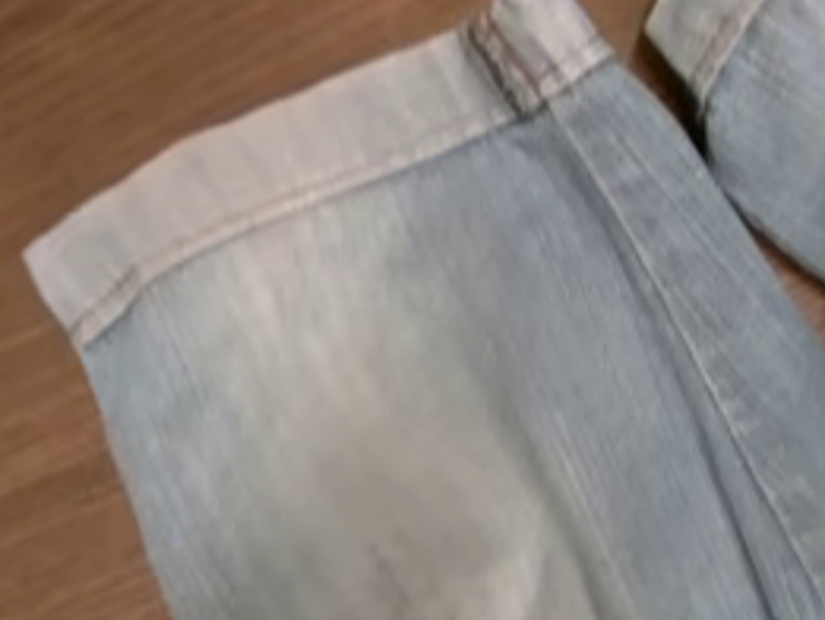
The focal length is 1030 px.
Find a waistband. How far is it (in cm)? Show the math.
Location: (447, 90)
Opposite edges: (43, 289), (579, 12)
Span in the image = sqrt((579 - 43)^2 + (289 - 12)^2) = 603 px
Actual span ≈ 19.0 cm
Depth = focal length * actual span / span in the image = 1030 * 19.0 / 603 = 32.5 cm
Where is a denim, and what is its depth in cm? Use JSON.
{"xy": [561, 567], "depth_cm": 31.3}
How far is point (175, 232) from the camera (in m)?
0.325
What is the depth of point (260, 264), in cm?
32.6
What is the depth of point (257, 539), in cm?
31.4
